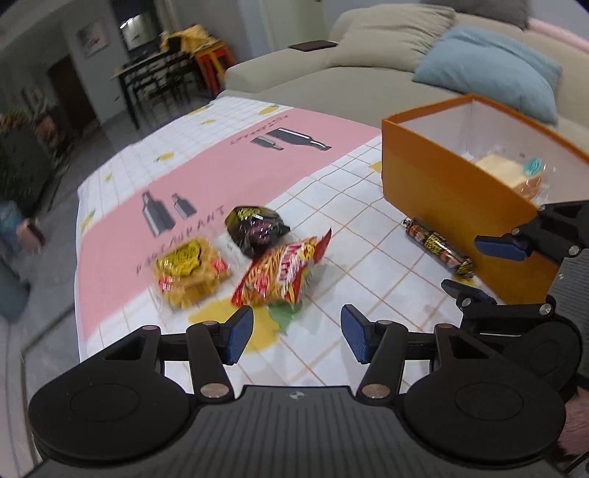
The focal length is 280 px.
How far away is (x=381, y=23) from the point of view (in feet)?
2.43

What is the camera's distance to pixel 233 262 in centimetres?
32.4

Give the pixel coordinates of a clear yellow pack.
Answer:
(190, 270)

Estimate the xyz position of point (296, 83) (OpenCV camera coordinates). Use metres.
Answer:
(0.000, -0.564, 0.832)

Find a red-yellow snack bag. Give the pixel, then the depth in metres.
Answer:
(284, 276), 0.227 metres

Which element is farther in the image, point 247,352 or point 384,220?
point 384,220

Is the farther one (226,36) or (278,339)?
(226,36)

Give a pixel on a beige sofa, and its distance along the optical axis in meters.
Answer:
[387, 48], 0.719 meters

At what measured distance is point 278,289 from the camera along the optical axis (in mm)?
226

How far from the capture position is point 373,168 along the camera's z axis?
1.324 feet

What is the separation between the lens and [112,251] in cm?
39.4

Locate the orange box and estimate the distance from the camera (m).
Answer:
(442,199), 0.249 m

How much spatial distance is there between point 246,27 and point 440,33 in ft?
6.38

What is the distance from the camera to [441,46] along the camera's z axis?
1.880ft

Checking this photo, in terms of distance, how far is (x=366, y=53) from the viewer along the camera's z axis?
0.78 m

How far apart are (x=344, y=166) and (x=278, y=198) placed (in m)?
0.12

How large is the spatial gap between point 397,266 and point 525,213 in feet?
0.48

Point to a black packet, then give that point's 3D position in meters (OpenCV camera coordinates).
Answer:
[256, 230], at (-0.045, -0.018, 0.309)

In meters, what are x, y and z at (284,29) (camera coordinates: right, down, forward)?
(-0.111, -2.093, 2.047)

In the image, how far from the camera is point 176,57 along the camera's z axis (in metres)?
2.42

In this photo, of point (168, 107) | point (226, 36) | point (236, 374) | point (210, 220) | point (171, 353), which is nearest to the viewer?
point (171, 353)

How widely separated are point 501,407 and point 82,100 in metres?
5.91
